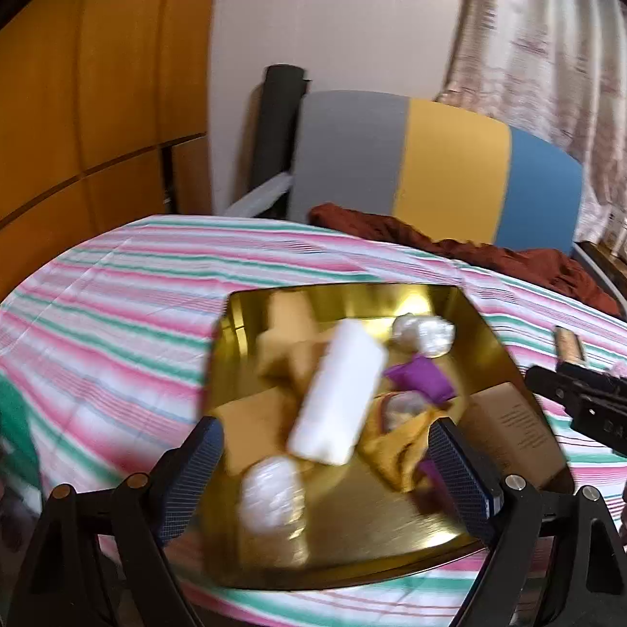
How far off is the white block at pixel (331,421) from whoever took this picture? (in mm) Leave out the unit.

186

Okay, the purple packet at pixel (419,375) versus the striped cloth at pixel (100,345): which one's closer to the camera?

purple packet

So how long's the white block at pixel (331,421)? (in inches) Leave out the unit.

3.8

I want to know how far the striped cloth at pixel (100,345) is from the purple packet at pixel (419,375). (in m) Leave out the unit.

0.381

